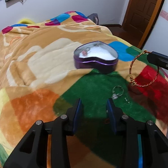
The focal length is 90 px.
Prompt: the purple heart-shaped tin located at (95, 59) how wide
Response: 10.0 cm

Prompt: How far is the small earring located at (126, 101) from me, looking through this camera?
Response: 15.2 cm

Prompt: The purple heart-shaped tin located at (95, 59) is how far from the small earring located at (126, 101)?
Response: 10.3 cm

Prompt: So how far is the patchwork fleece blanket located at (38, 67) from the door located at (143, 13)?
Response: 195.9 cm

